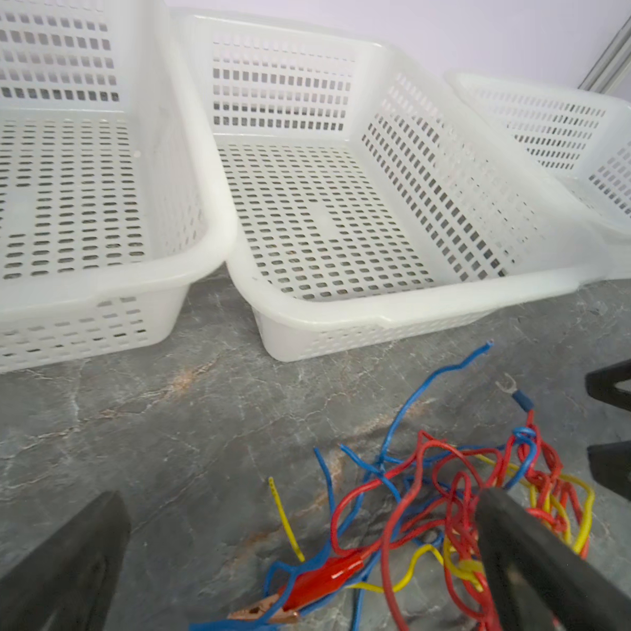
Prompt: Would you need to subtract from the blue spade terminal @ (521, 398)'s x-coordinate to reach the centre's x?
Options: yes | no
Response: yes

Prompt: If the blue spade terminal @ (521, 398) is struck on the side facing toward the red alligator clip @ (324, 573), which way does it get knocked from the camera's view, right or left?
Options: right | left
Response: right

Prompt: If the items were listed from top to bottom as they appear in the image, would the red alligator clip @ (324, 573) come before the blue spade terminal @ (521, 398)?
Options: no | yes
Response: no

